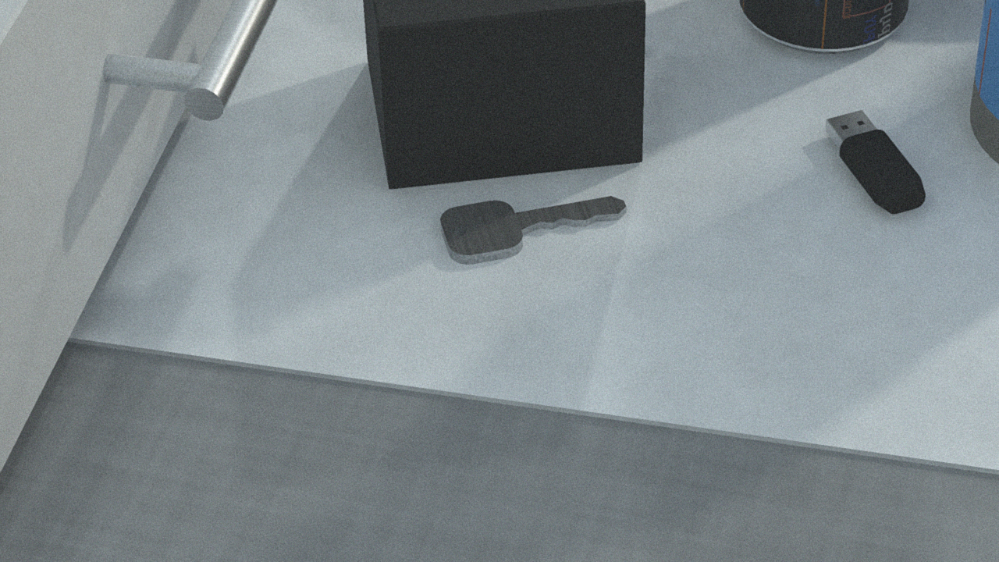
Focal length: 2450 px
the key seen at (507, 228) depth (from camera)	69.6 cm
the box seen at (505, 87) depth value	69.4 cm
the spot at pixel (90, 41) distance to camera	63.9 cm
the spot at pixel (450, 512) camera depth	62.3 cm
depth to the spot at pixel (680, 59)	75.7 cm
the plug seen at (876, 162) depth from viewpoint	70.5 cm
